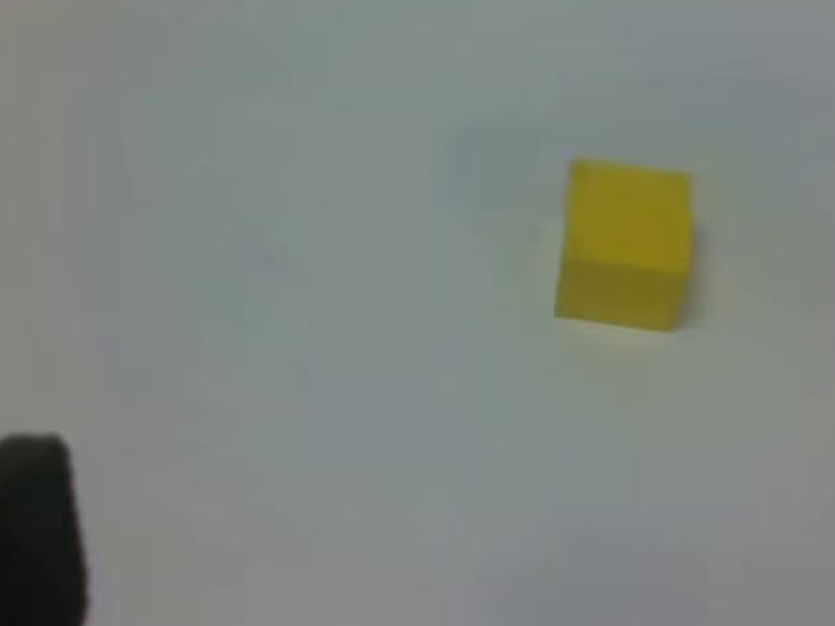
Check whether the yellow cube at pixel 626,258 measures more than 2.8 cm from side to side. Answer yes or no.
Yes
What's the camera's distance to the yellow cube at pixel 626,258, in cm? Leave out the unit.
37.6
